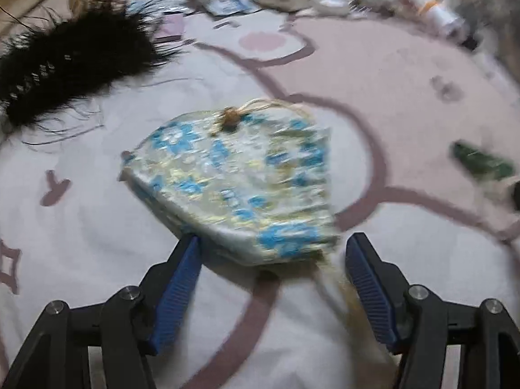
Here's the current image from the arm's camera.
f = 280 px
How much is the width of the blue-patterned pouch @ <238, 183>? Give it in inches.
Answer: Roughly 3.7 inches.
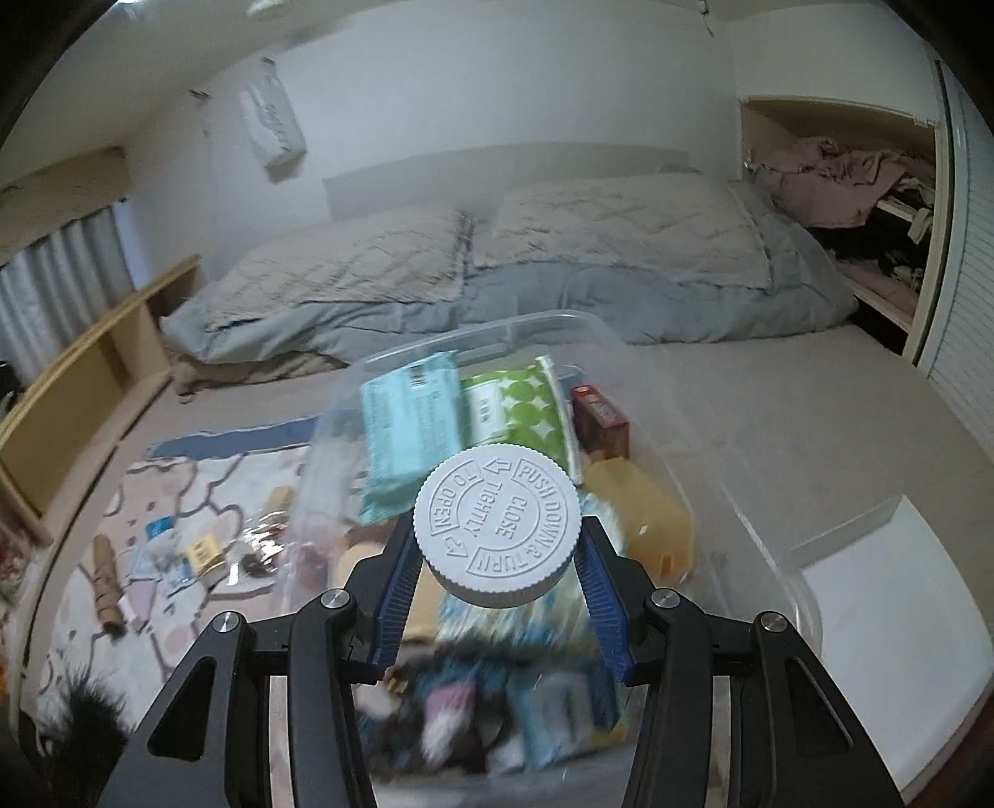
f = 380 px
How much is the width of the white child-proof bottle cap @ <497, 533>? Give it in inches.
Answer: Roughly 1.8 inches.
